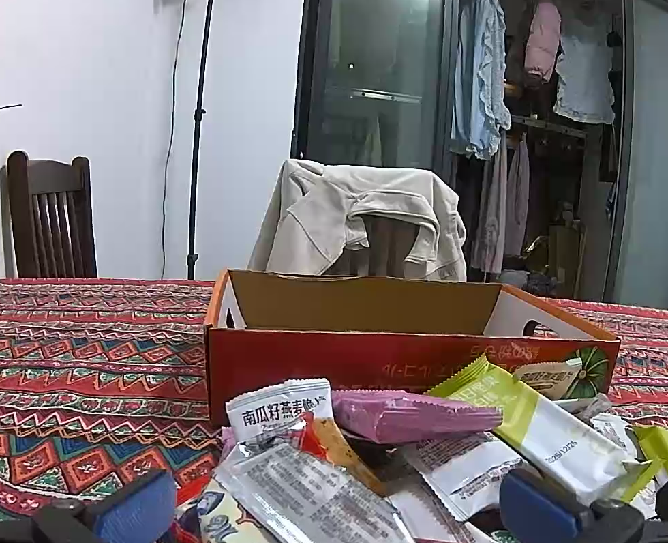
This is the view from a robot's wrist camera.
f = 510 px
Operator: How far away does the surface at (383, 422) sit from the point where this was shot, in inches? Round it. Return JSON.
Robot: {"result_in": 9}
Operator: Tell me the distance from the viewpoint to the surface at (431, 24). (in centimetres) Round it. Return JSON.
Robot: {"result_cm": 213}
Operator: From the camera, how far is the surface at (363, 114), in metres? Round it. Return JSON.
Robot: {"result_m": 2.22}
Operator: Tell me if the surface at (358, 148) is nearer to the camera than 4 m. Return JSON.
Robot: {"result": true}
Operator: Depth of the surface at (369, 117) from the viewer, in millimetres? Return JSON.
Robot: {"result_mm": 2219}
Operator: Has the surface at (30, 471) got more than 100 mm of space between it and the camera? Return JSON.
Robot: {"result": true}
